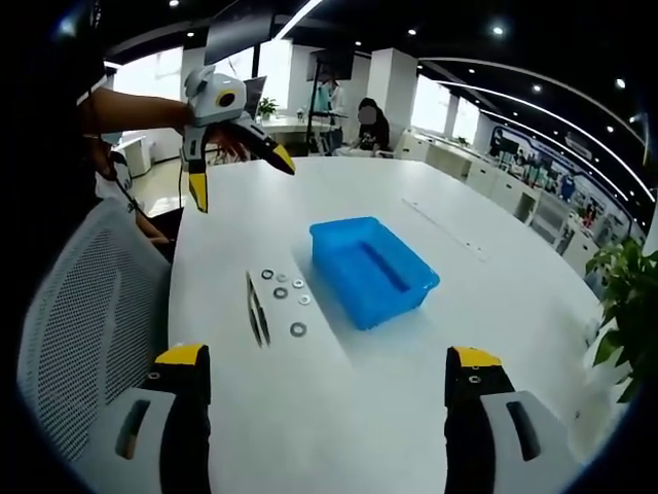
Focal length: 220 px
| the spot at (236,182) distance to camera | 56.8 cm. |
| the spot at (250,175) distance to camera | 62.3 cm. |
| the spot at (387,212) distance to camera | 51.0 cm. |
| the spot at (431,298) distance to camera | 30.1 cm. |
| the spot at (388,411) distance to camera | 17.0 cm. |
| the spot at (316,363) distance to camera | 20.8 cm. |
